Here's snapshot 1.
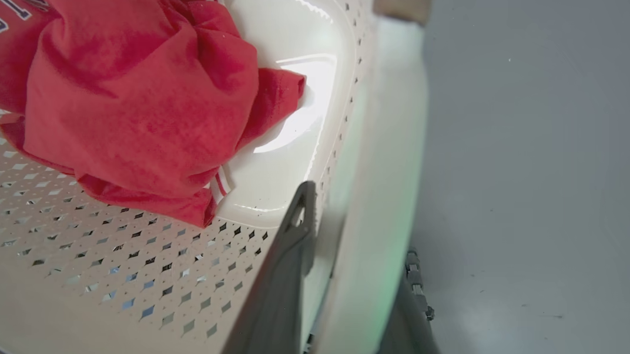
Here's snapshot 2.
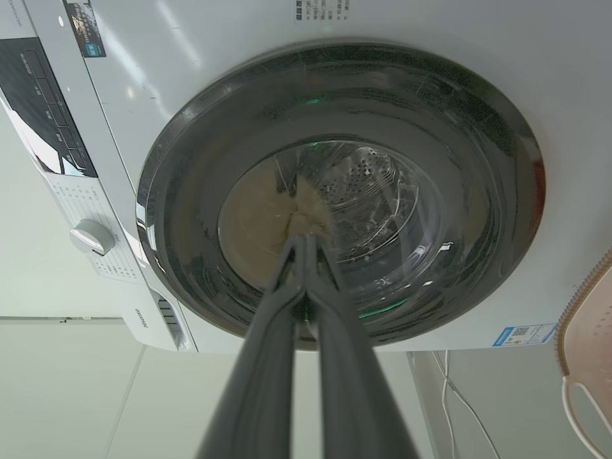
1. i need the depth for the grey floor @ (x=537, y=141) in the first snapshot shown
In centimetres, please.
about 42.0 cm
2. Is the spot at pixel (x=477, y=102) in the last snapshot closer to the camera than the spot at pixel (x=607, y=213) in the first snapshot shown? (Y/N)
Y
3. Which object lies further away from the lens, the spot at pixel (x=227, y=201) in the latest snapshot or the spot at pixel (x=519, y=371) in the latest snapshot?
the spot at pixel (x=519, y=371) in the latest snapshot
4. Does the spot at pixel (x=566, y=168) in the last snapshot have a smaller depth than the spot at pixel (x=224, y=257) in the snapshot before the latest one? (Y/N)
N
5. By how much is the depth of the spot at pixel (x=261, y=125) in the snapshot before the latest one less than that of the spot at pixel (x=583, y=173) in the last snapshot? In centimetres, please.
16.0 cm
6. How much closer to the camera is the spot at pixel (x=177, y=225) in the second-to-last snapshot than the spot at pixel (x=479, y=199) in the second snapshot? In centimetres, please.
11.4 cm
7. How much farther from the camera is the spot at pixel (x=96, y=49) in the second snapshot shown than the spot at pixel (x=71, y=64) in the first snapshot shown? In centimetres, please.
16.3 cm
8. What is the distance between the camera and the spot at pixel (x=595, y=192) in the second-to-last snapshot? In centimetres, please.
about 42.3 cm
